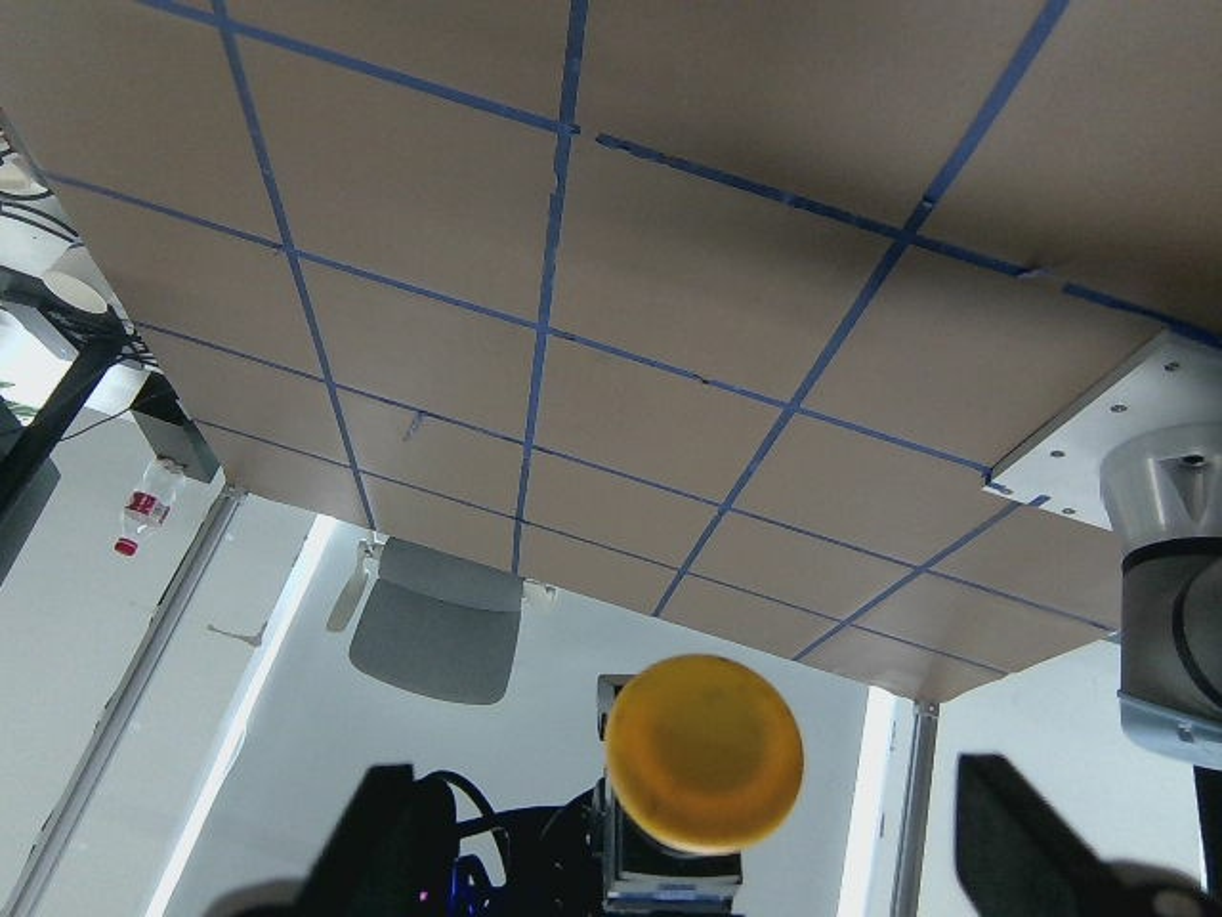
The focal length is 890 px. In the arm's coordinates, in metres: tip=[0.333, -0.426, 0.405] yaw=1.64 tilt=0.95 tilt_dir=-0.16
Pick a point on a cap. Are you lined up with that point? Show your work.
Cap: at (705, 747)
Where the gripper would land if lowered vertically: above the picture
Offset right in the picture ≈ 0.004 m
Offset up in the picture ≈ -0.020 m
Picture right, in the arm's axes = (cos(yaw), sin(yaw)) = (cos(1.64), sin(1.64)) = (-0.069, 0.998)
Picture up, in the arm's axes = (-sin(yaw), cos(yaw)) = (-0.998, -0.069)
Move = offset right × picture right + offset up × picture up = 0.004 × (-0.069, 0.998) + (-0.020) × (-0.998, -0.069) = (0.020, 0.005) m
New position = tip + move = (0.333, -0.426) + (0.020, 0.005) = (0.353, -0.421) m
Length of the move = √(0.020² + 0.005²) = 0.021 m
Lined up (within 0.02 m)? 0.021 ≥ 0.02, so no
